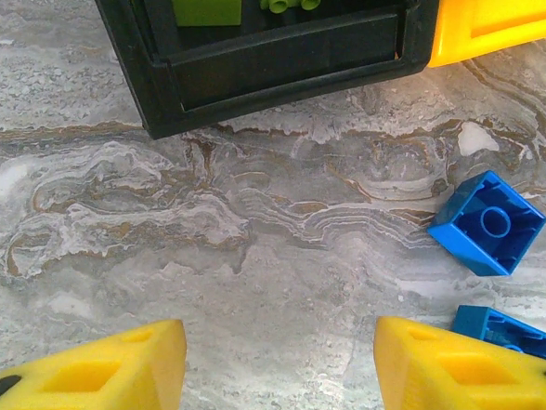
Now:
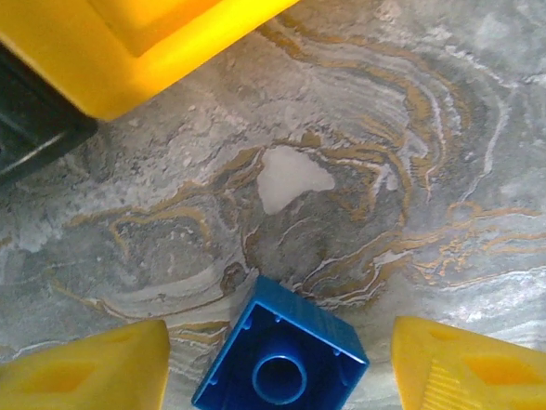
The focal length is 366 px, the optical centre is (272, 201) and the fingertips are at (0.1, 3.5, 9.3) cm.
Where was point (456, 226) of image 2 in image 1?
out of view
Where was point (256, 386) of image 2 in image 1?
[483, 225]
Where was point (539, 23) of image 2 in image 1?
out of view
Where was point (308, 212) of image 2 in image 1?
[484, 160]
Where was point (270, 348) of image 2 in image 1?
[488, 205]
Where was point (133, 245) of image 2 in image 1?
[382, 154]
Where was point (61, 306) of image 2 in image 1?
[330, 180]
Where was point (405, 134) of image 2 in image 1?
[536, 132]
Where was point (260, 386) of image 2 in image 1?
[485, 225]
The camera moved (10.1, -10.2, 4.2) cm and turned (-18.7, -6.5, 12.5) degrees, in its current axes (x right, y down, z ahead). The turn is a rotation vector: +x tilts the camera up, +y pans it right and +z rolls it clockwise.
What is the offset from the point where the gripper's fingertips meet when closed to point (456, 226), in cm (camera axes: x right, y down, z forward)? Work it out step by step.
Match in image 1: out of view, so can't triangulate
Depth ≈ 10.5 cm
Right of the camera = (x − centre x) × depth ÷ focal length = (456 − 272) × 10.5 ÷ 366 = 5.3 cm
Down from the camera = (y − centre y) × depth ÷ focal length = (226 − 201) × 10.5 ÷ 366 = 0.7 cm
From the fingertips = (right, down, depth) − fingertips = (5.3, 0.7, 10.5) − (0.1, 3.5, 9.3) = (5.2, -2.8, 1.2) cm
Between the fingers? no
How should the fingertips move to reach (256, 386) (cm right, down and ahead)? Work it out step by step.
Match in image 1: (483, 225)
Lens distortion: small
Corrected for the turn = (483, 225) rotated by (18.7, 6.5, -12.5) degrees = (543, 42)
Parallax in y = 42 − 386 = -344 px
Pixels from centre = 42 − 201 = -159 px
Depth = (focal length × move down − pixels from centre × move ahead) ÷ parallax = (366 × (-10.2) − (-159) × 4.2) ÷ (-344) = (-3733.2 − (-667.8)) ÷ (-344) = -3065.4 ÷ (-344) = 8.9 cm
Right of the camera = (x − centre x) × depth ÷ focal length = (256 − 272) × 8.9 ÷ 366 = -0.4 cm
Down from the camera = (y − centre y) × depth ÷ focal length = (386 − 201) × 8.9 ÷ 366 = 4.5 cm
From the fingertips = (right, down, depth) − fingertips = (-0.4, 4.5, 8.9) − (0.1, 3.5, 9.3) = (-0.5, 1.0, -0.4) cm
Between the fingers? yes
